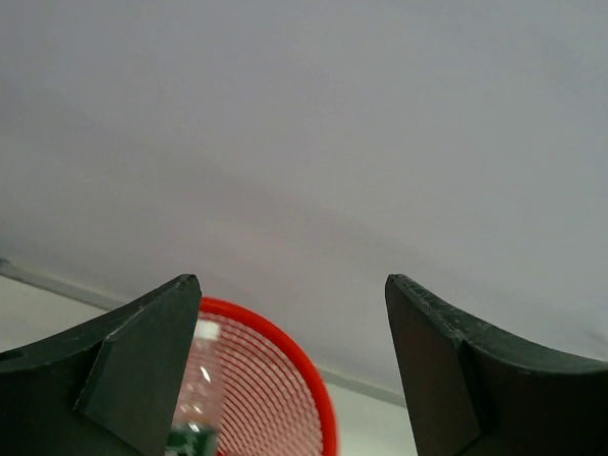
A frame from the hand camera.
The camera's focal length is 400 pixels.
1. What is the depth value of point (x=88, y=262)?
24.3 in
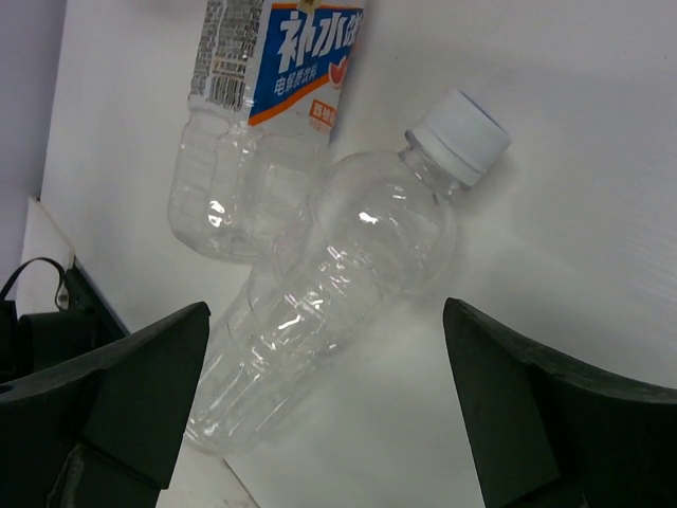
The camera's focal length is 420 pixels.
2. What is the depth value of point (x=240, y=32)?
7.0 in
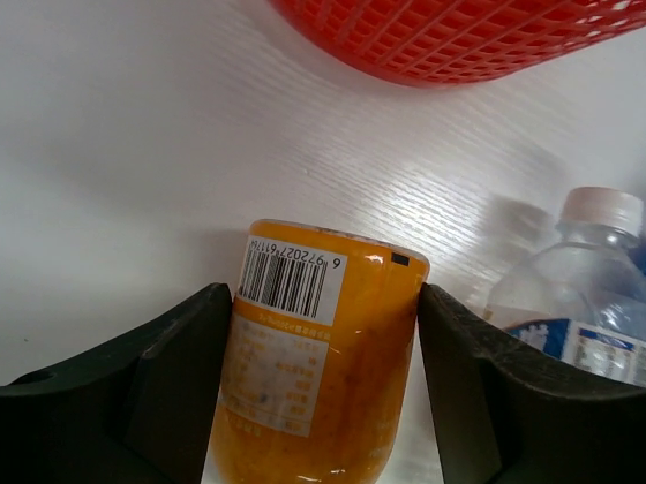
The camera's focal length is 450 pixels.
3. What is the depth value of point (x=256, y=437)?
4.9 in
